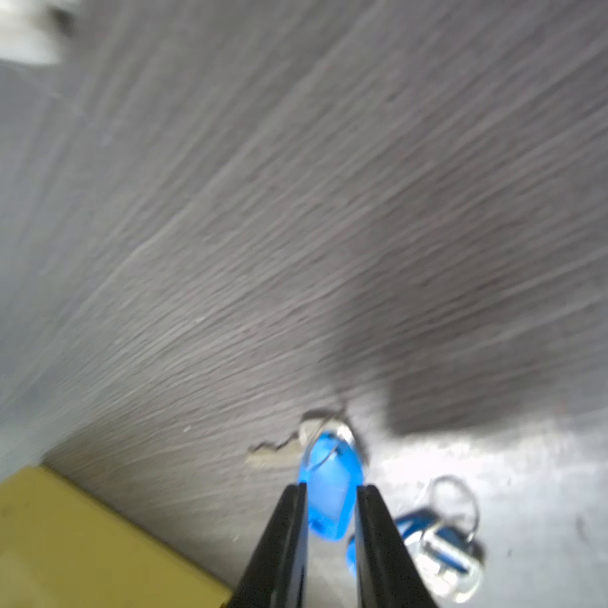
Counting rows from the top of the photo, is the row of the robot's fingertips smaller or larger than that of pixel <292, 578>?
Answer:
smaller
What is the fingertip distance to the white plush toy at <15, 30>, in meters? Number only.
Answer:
0.150
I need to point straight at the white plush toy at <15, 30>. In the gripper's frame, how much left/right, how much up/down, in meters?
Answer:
0.089 left and 0.109 up
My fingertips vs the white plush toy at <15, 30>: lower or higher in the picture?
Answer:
lower
